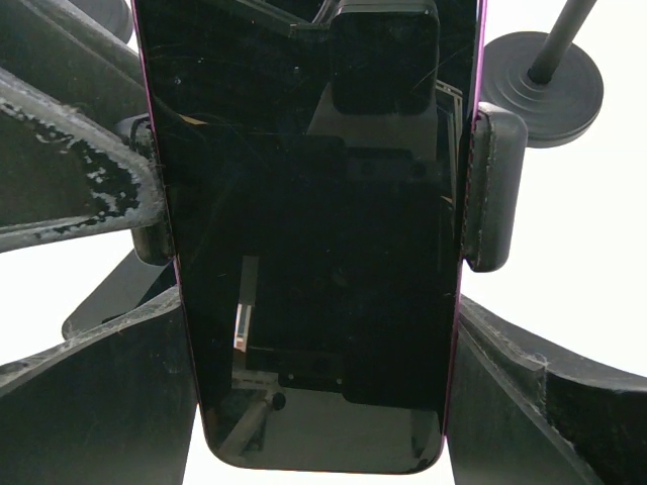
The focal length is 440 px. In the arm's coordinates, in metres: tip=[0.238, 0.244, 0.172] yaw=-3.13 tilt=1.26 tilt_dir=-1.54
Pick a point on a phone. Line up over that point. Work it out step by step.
Phone: at (311, 93)
Going straight down, the gripper lands at: (320, 294)
Gap right in the picture ≈ 0.003 m
Gap up in the picture ≈ 0.022 m
Picture right, in the arm's axes = (cos(yaw), sin(yaw)) = (cos(-3.13), sin(-3.13)) = (-1.000, -0.012)
Picture up, in the arm's axes = (-sin(yaw), cos(yaw)) = (0.012, -1.000)
Move = gap right * picture right + gap up * picture up = 0.003 * (-1.000, -0.012) + 0.022 * (0.012, -1.000) = (-0.003, -0.022) m
Goal = tip + move = (0.238, 0.244) + (-0.003, -0.022) = (0.235, 0.222) m
Length of the move = sqrt((-0.003)^2 + (-0.022)^2) = 0.022 m
Lined up before the move (within 0.02 m)? 0.022 >= 0.02, so no
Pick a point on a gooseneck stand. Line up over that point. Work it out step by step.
Gooseneck stand: at (541, 73)
Going straight down, the gripper lands at: (320, 294)
Gap right in the picture ≈ 0.167 m
Gap up in the picture ≈ 0.217 m
Picture right, in the arm's axes = (cos(yaw), sin(yaw)) = (cos(-3.13), sin(-3.13)) = (-1.000, -0.012)
Picture up, in the arm's axes = (-sin(yaw), cos(yaw)) = (0.012, -1.000)
Move = gap right * picture right + gap up * picture up = 0.167 * (-1.000, -0.012) + 0.217 * (0.012, -1.000) = (-0.164, -0.219) m
Goal = tip + move = (0.238, 0.244) + (-0.164, -0.219) = (0.074, 0.025) m
Length of the move = sqrt((-0.164)^2 + (-0.219)^2) = 0.274 m
Lined up before the move (within 0.02 m)? 0.274 >= 0.02, so no
